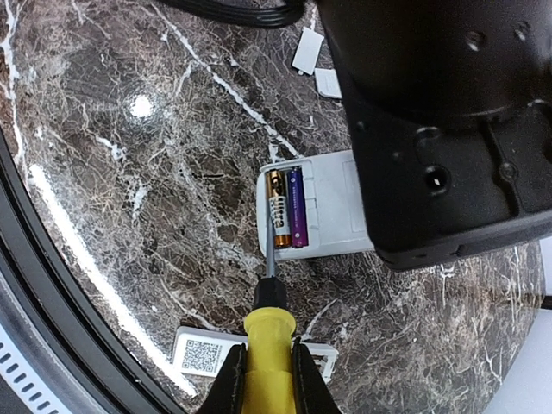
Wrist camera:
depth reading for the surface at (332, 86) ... 29 centimeters
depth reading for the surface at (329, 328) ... 27 centimeters
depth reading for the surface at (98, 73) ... 21 centimeters
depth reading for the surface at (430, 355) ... 32 centimeters
